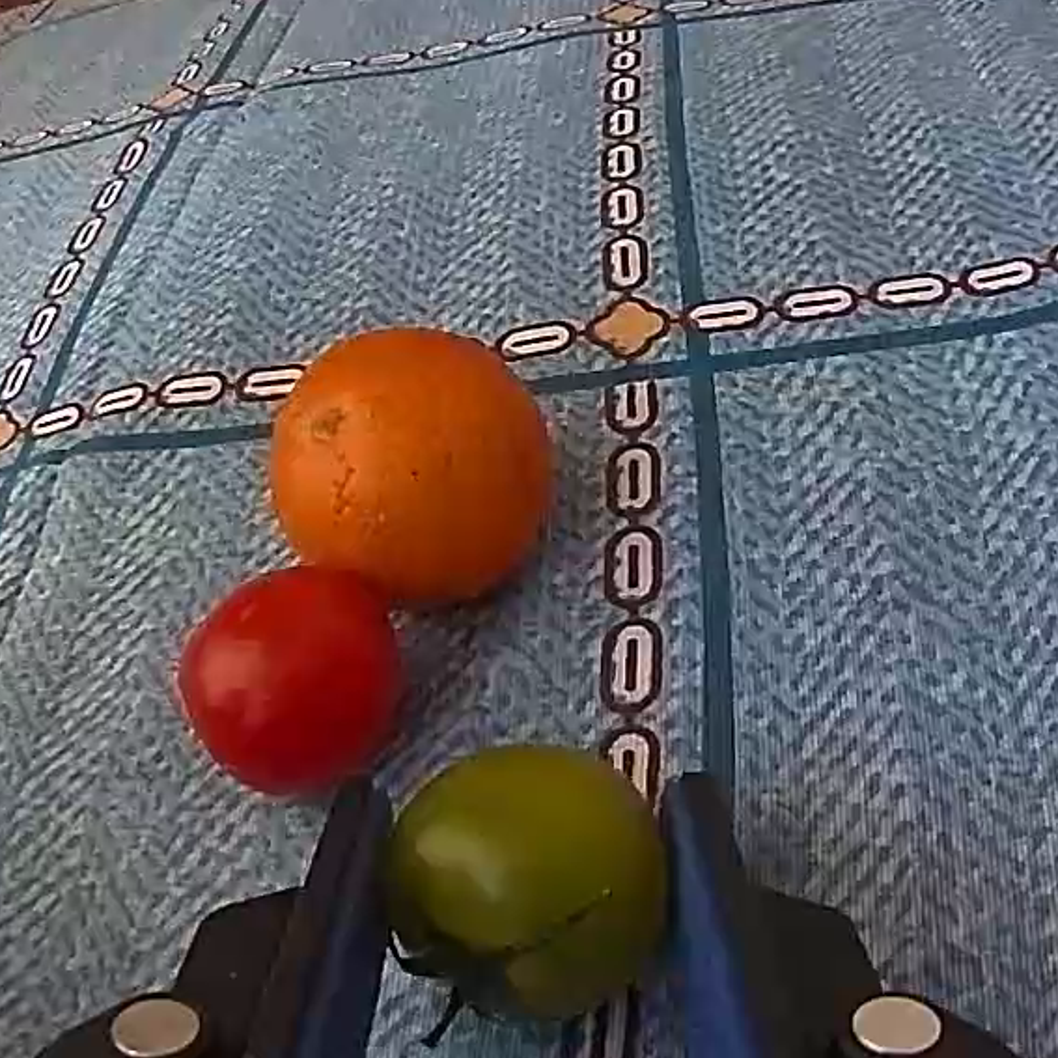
Suppose a coordinate system puts the green tomato seen at (519, 872) at a lower x than the small red tomato seen at (292, 670). Toward which image side, left or right, does x increase? Answer: Left
A cursor meant for the small red tomato seen at (292, 670) was placed on the green tomato seen at (519, 872) by mistake. Which direction, as seen in this photo, corrects it: right or left? Answer: Left
